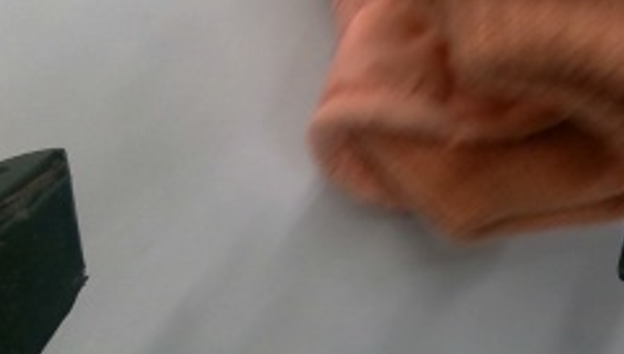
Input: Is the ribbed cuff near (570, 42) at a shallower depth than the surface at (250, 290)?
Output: Yes
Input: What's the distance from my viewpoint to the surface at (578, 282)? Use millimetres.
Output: 152
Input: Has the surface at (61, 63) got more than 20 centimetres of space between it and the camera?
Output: No
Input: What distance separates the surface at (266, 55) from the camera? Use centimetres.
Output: 17.4
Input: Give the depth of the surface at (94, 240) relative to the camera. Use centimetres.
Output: 14.3
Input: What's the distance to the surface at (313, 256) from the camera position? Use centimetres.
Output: 14.8
